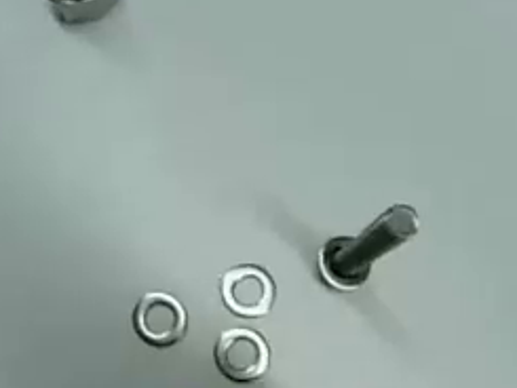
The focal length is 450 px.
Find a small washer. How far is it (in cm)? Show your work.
Position in the image: (241, 336)
Edge pixels: (216, 355), (269, 355)
Apparent span = 269 - 216 = 53 px
Real span ≈ 1.9 cm
Depth = focal length × real span / apparent span = 450 × 1.9 / 53 = 16.1 cm
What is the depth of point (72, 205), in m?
0.17
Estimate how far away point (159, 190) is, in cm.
17.0
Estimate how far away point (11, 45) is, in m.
0.19
